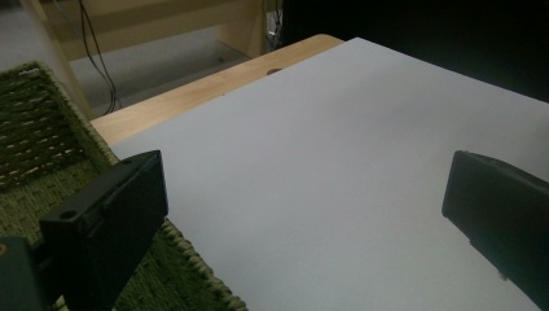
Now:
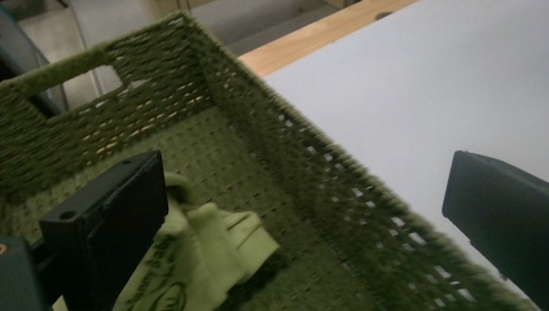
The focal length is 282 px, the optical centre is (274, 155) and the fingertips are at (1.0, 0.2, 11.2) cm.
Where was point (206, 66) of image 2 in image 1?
[70, 119]
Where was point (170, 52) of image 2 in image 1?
[23, 103]
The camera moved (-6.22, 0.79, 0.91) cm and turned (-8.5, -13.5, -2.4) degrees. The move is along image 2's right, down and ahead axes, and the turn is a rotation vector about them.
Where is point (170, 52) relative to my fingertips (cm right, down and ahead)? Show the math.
In image 1: (23, 103)
Lens distortion: small
With the camera's turn undone = (23, 103) rotated by (8.5, 13.5, 2.4) degrees = (119, 62)
Parallax in x = 119 − 170 = -51 px
Pixels from centre = 119 − 274 = -155 px
Depth = (focal length × move right − pixels from centre × move ahead) / parallax = (282 × (-6.22) − (-155) × 0.91) / (-51) = (-1754.04 − (-141.05)) / (-51) = -1612.99 / (-51) = 31.6 cm
Right of the camera ≈ -11.8 cm
Down from the camera ≈ -11.6 cm
From the fingertips = (right, down, depth) − fingertips = (-11.8, -11.6, 31.6) − (1.0, 0.2, 11.2) = (-12.8, -11.8, 20.4) cm
Would closing now pinch that exact spot? no
